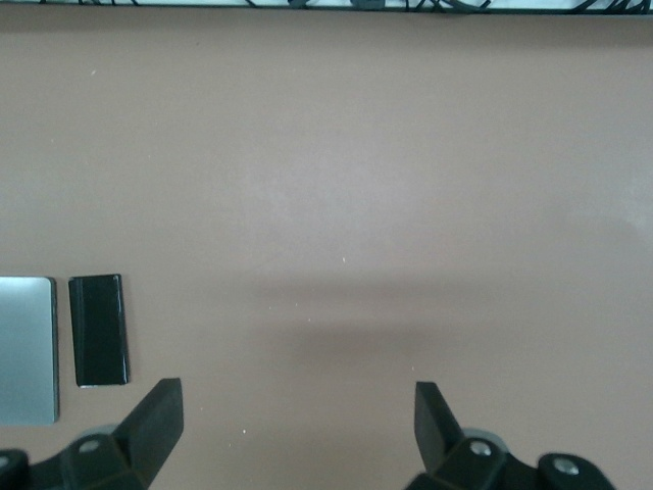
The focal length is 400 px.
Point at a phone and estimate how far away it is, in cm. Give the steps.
Location: (100, 330)
Opposite edges: (94, 276), (103, 385)
Size in pixels = √((103 − 94)² + (385 − 276)²) = 109 px
Physical size ≈ 15.6 cm
Distance = focal length × physical size / size in pixels = 400 × 15.6 / 109 = 57.2 cm
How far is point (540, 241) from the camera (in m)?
0.542
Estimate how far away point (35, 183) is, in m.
0.552
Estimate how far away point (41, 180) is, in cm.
55.2
